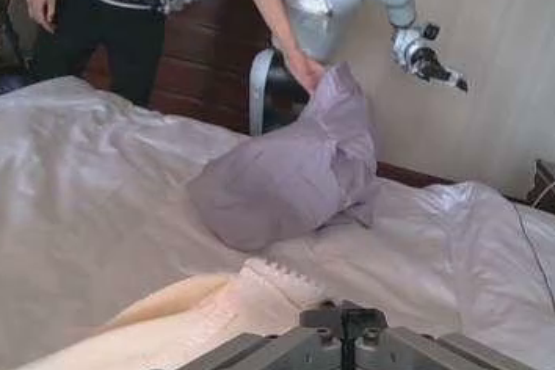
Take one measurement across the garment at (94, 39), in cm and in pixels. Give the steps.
Real size ≈ 30.5 cm
Edges: (57, 29), (159, 57)
Size in the image = √((159 - 57)² + (57 - 29)²) = 106 px
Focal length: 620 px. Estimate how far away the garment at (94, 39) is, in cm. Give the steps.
Depth = focal length × real size / size in the image = 620 × 30.5 / 106 = 178.4 cm
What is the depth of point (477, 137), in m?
3.535
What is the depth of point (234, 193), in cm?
123.4
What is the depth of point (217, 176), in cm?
125.0
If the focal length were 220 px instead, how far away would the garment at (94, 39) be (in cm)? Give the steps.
Depth = focal length × real size / size in the image = 220 × 30.5 / 106 = 63.3 cm
